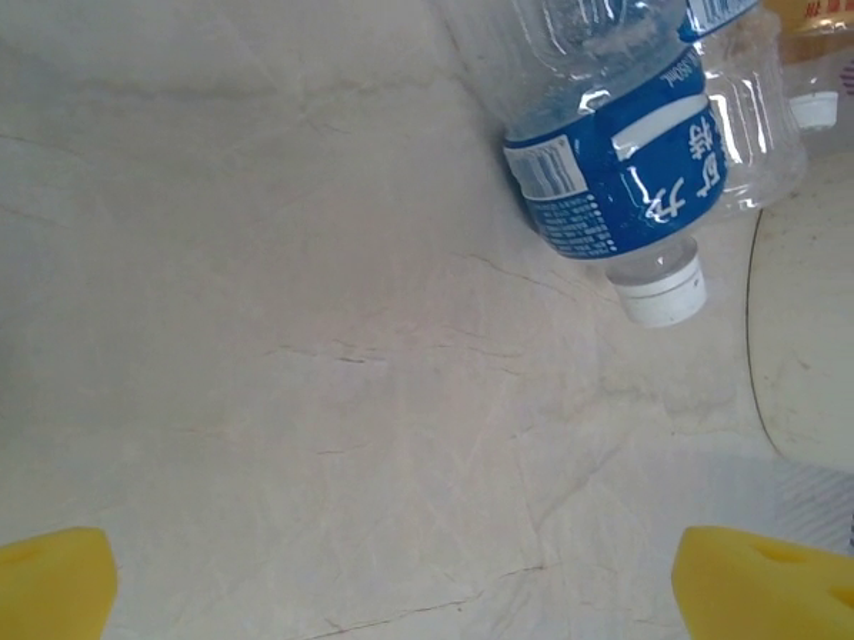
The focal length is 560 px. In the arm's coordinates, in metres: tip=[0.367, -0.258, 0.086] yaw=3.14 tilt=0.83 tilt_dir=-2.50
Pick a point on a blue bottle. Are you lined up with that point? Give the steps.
Blue bottle: pixel (611, 172)
Going straight down, the gripper lands at: (227, 488)
Gap right in the image ≈ 0.095 m
Gap up in the image ≈ 0.086 m
Image right, in the arm's axes = (cos(yaw), sin(yaw)) = (cos(3.14), sin(3.14)) = (-1.000, 0.002)
Image up, in the arm's axes = (-sin(yaw), cos(yaw)) = (-0.002, -1.000)
Move = gap right × image right + gap up × image up = 0.095 × (-1.000, 0.002) + 0.086 × (-0.002, -1.000) = (-0.095, -0.086) m
Goal = tip + move = (0.367, -0.258) + (-0.095, -0.086) = (0.272, -0.344) m
Distance to move = √((-0.095)² + (-0.086)²) = 0.128 m
Lined up (within 0.02 m)? 0.128 ≥ 0.02, so no
